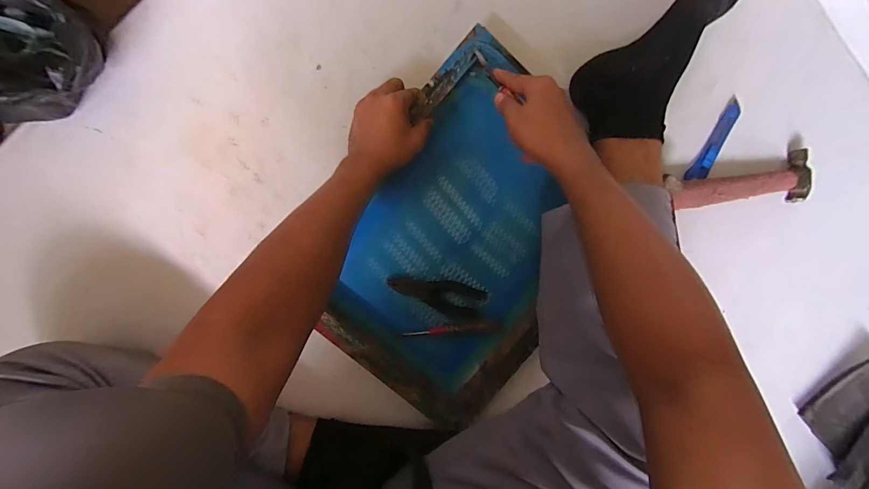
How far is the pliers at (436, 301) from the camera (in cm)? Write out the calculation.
Edge pixels: (386, 281), (482, 313)
True size across the line of sight ≈ 15.7 cm
Size in the image = √((482 - 386)² + (313 - 281)²) = 101 px
Focal length ≈ 370 px
Distance from the camera = focal length × true size / size in the image = 370 × 15.7 / 101 = 57.5 cm
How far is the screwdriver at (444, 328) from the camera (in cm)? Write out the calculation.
Edge pixels: (402, 333), (498, 325)
True size across the line of sight ≈ 14.8 cm
Size in the image = √((498 - 402)² + (333 - 325)²) = 96 px
Distance from the camera = focal length × true size / size in the image = 370 × 14.8 / 96 = 57.0 cm
